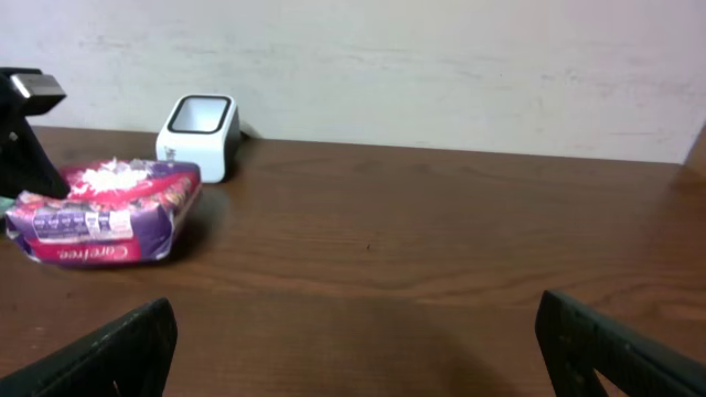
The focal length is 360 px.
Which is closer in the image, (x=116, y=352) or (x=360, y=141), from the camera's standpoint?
(x=116, y=352)

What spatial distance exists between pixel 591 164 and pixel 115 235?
665 mm

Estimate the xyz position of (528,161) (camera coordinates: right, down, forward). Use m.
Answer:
(0.293, -0.058, 0.583)

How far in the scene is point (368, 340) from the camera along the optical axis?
282 millimetres

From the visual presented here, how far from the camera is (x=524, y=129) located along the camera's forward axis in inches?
23.11

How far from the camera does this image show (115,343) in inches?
2.82

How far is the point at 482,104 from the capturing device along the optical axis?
0.569 metres

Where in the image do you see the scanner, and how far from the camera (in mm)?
(199, 135), 451 mm

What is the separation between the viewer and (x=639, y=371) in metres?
0.062

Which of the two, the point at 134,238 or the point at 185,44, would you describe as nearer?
the point at 134,238

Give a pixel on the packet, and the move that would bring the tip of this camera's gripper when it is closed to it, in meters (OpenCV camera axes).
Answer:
(105, 215), offset (-0.197, -0.020, 0.192)

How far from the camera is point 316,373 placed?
0.842 ft

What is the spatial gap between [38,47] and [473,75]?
0.672 meters

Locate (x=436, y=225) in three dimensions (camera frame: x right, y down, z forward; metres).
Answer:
(0.101, 0.033, 0.419)

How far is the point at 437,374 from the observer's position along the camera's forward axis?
25.9 centimetres

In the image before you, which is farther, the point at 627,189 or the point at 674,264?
the point at 627,189

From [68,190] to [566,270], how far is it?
480 mm

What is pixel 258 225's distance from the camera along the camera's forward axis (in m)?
0.407

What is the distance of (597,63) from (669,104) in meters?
0.144
